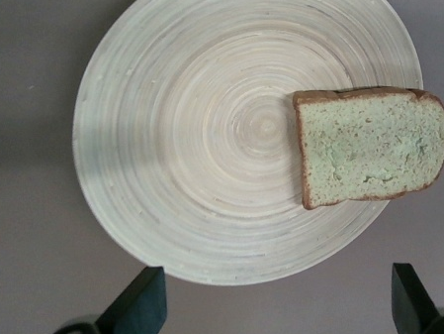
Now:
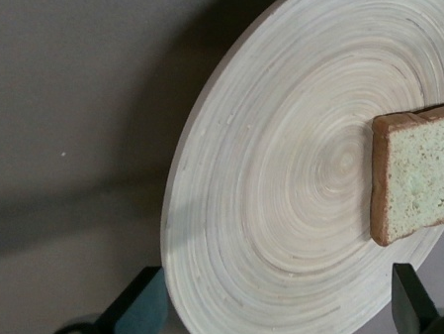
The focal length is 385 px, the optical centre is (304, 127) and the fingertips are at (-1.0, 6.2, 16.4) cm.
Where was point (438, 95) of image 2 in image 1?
[367, 78]
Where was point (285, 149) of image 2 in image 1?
[198, 105]
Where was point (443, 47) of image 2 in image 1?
[359, 32]
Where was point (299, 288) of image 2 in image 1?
[221, 227]
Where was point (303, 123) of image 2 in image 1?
[214, 87]
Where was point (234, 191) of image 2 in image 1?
[147, 130]
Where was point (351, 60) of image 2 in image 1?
[256, 39]
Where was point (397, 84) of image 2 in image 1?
[316, 64]
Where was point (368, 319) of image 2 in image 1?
[292, 273]
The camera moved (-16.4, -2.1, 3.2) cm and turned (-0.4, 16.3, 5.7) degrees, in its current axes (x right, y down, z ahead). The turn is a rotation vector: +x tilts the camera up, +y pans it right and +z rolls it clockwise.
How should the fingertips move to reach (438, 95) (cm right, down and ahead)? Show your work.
Match in image 1: (367, 78)
Lens distortion: small
With the camera's turn undone = (367, 78) rotated by (0.4, -16.3, -5.7) degrees = (252, 75)
Shift in x = 252 - 438 = -186 px
Pixels from centre = 252 - 304 = -52 px
Depth = (focal length * move right - pixels from centre * move ahead) / shift = (385 * (-16.4) - (-52) * 3.2) / (-186) = (-6314 - (-166.4)) / (-186) = -6147.6 / (-186) = 33.1 cm
Right of the camera = (x - centre x) * depth / focal length = (438 - 304) * 33.1 / 385 = 11.5 cm
Down from the camera = (y - centre y) * depth / focal length = (95 - 127) * 33.1 / 385 = -2.8 cm
Offset = (right, down, depth) - fingertips = (11.5, -2.8, 33.1) - (-1.0, 6.2, 16.4) = (12.5, -9.0, 16.7) cm
Between the fingers? no
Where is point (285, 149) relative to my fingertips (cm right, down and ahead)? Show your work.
Match in image 1: (198, 105)
Lens distortion: small
With the camera's turn undone = (198, 105) rotated by (0.4, -16.3, -5.7) degrees = (64, 117)
Shift in x = 64 - 285 = -221 px
Pixels from centre = 64 - 304 = -240 px
Depth = (focal length * move right - pixels from centre * move ahead) / shift = (385 * (-16.4) - (-240) * 3.2) / (-221) = (-6314 - (-768)) / (-221) = -5546 / (-221) = 25.1 cm
Right of the camera = (x - centre x) * depth / focal length = (285 - 304) * 25.1 / 385 = -1.2 cm
Down from the camera = (y - centre y) * depth / focal length = (149 - 127) * 25.1 / 385 = 1.4 cm
Offset = (right, down, depth) - fingertips = (-1.2, 1.4, 25.1) - (-1.0, 6.2, 16.4) = (-0.2, -4.8, 8.7) cm
Between the fingers? no
